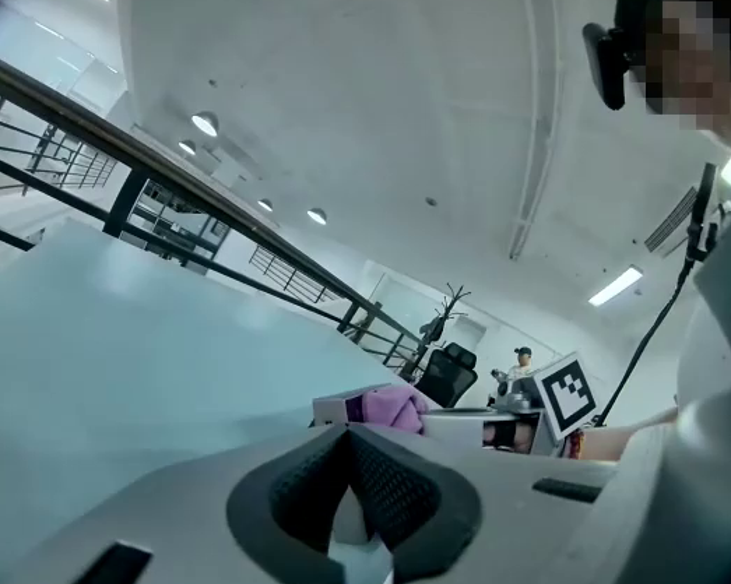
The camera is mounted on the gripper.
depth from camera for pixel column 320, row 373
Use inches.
It's 19.2 in away.
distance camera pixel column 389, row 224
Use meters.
Estimated at 5.170 m.
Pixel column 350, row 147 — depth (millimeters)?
I'd estimate 3456 mm.
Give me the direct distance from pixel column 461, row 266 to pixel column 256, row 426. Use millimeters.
Around 4760 mm, point to point.
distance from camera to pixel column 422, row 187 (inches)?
Its depth is about 143.8 in.
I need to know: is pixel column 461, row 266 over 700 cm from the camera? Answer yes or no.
No.
